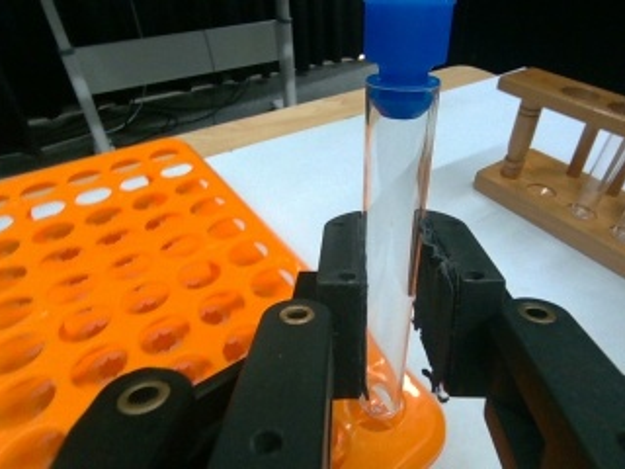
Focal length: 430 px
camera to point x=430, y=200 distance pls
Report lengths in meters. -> 0.302 m
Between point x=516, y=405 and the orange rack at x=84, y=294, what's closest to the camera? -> Point x=516, y=405
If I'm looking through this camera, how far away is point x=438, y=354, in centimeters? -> 8.2 cm
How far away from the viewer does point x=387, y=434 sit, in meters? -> 0.127 m
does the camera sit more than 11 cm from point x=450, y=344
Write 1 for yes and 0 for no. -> 0
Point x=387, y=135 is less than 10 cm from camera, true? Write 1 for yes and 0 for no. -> 1
